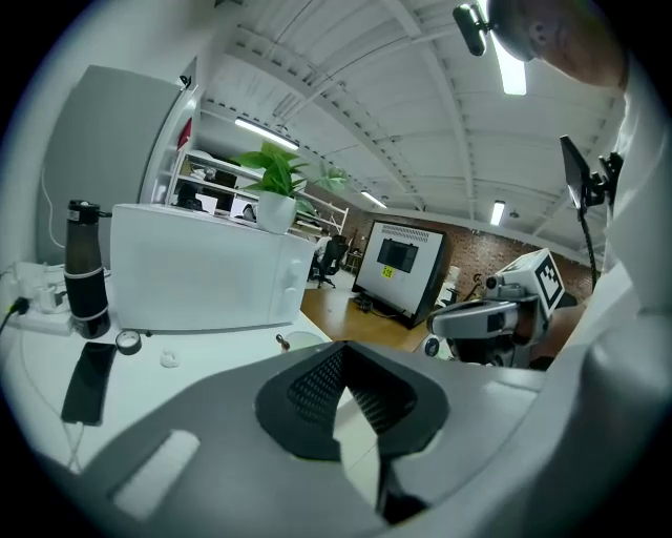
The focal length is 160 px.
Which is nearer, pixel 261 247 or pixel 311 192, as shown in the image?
pixel 261 247

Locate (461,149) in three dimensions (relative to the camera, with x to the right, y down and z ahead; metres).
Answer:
(1.660, -1.605, 1.534)

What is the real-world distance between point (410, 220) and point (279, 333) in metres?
5.05

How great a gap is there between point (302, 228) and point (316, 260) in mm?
796

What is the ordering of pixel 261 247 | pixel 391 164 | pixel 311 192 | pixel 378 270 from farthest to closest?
pixel 311 192 > pixel 391 164 > pixel 378 270 > pixel 261 247

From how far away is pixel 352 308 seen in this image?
780 millimetres

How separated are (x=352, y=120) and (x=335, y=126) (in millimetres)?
351

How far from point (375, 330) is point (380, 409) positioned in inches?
23.61

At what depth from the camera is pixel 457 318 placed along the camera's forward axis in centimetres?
14.6

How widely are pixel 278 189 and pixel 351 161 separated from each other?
369.0 centimetres

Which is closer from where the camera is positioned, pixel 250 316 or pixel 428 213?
pixel 250 316

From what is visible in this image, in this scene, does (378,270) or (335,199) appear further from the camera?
(335,199)

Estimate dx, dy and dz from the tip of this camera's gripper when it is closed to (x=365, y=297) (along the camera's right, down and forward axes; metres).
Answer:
(0.144, 0.120, 0.778)

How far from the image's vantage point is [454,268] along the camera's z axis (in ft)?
11.91

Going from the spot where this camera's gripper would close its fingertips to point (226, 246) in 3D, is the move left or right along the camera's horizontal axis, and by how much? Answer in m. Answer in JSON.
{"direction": "left", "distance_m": 0.233}

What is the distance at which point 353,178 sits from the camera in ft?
13.33

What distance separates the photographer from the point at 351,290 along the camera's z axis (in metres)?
1.06

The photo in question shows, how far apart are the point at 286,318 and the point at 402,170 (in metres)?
3.75

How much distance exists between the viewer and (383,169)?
3.16m

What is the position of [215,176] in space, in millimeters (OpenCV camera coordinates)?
(-3216, -2389, 3172)

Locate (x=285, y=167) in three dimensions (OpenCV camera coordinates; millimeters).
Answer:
(-114, -211, 293)

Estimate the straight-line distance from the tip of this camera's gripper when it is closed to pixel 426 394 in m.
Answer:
0.07

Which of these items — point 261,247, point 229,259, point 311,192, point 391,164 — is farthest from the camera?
point 311,192

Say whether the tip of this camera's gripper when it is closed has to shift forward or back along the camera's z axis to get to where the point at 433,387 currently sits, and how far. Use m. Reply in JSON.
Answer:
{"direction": "back", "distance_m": 0.062}

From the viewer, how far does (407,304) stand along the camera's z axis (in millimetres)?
721

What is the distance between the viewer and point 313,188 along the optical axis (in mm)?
4191

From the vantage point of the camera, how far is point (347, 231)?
5048mm
